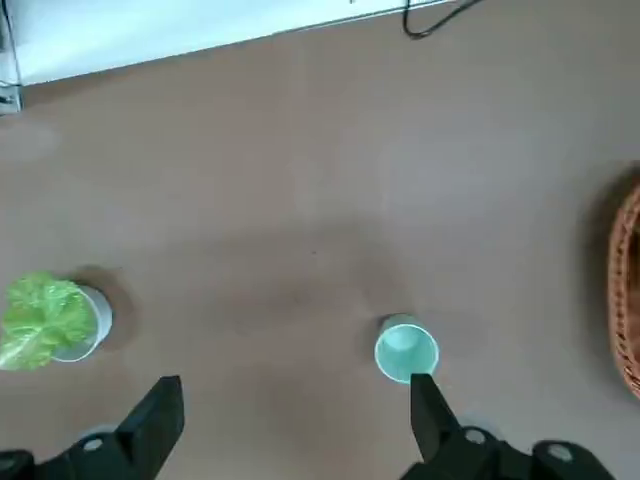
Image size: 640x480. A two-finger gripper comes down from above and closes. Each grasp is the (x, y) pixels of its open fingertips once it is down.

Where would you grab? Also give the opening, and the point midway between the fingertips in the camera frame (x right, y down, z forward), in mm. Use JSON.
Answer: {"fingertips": [[372, 347], [434, 334]], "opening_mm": 90, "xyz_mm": [118, 144, 560]}

